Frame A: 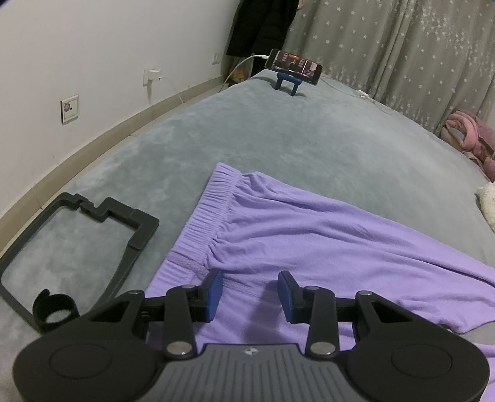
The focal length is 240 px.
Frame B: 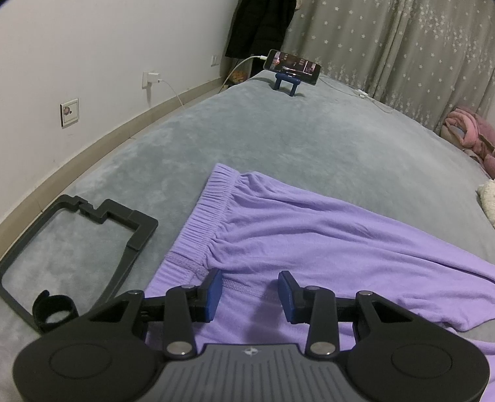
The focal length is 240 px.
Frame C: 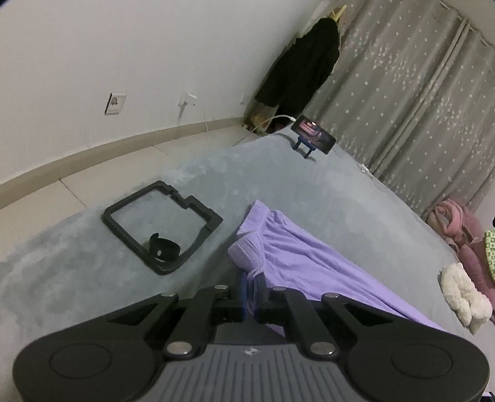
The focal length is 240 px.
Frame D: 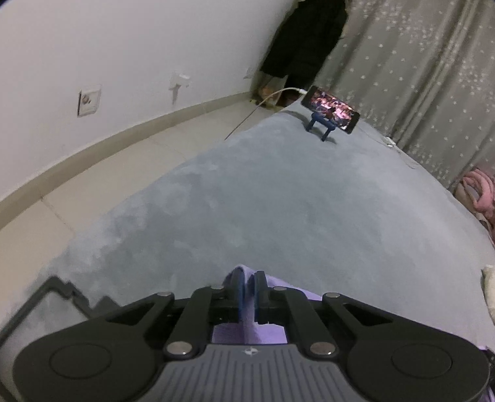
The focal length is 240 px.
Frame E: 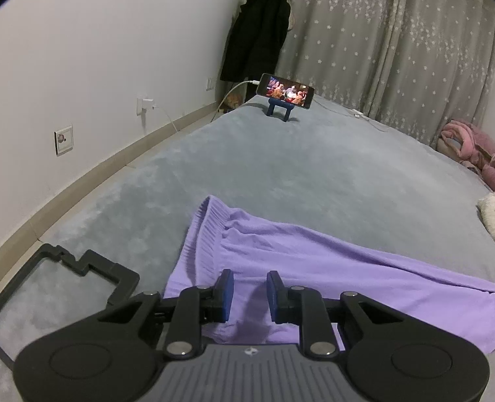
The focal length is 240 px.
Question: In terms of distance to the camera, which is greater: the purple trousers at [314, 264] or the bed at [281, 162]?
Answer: The bed

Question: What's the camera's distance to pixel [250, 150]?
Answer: 39.0cm

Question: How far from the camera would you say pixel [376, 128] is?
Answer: 99.0cm

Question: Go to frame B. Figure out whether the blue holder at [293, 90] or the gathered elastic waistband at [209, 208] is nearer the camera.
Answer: The gathered elastic waistband

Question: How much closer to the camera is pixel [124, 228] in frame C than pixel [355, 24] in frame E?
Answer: 139.0cm

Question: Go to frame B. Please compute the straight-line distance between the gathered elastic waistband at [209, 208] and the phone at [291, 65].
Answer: 62.8cm

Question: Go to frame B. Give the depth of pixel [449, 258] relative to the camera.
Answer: 23.2cm

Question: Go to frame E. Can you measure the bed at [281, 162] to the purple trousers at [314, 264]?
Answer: 21.9cm

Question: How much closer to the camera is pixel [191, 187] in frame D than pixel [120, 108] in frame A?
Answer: 71.4cm

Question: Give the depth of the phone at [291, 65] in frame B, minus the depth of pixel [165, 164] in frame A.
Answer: 40.9cm

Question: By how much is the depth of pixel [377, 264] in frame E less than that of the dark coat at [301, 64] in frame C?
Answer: 162.6cm

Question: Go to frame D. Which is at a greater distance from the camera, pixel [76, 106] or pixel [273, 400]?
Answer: Pixel [76, 106]

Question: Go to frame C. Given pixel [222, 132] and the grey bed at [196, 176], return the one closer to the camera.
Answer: The grey bed at [196, 176]

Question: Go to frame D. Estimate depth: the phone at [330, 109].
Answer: 61.2cm

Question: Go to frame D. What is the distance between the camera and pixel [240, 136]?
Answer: 40.0cm

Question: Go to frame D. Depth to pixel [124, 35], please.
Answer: 61.4cm

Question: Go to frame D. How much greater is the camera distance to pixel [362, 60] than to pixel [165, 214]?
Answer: 148.5cm

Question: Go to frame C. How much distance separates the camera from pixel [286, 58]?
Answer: 192.5cm

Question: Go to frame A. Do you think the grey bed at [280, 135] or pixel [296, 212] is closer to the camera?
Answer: Pixel [296, 212]

